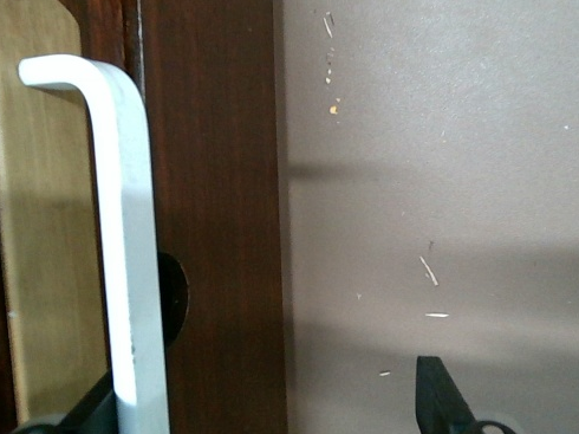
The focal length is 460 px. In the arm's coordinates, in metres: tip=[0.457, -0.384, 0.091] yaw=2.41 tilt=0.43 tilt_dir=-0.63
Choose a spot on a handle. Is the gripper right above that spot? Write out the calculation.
Handle: at (111, 95)
Spot straight below the gripper: (367, 282)
Error right in the image ~ -0.024 m
Error up in the image ~ 0.094 m
Image right, in the arm's axes = (cos(yaw), sin(yaw)) = (cos(2.41), sin(2.41)) = (-0.744, 0.668)
Image up, in the arm's axes = (-sin(yaw), cos(yaw)) = (-0.668, -0.744)
Move = error right * image right + error up * image up = -0.024 * (-0.744, 0.668) + 0.094 * (-0.668, -0.744) = (-0.045, -0.086) m
Target = tip + move = (0.457, -0.384) + (-0.045, -0.086) = (0.412, -0.470) m
Distance to move = sqrt((-0.045)**2 + (-0.086)**2) = 0.097 m
Lined up (within 0.02 m)? 0.097 >= 0.02, so no
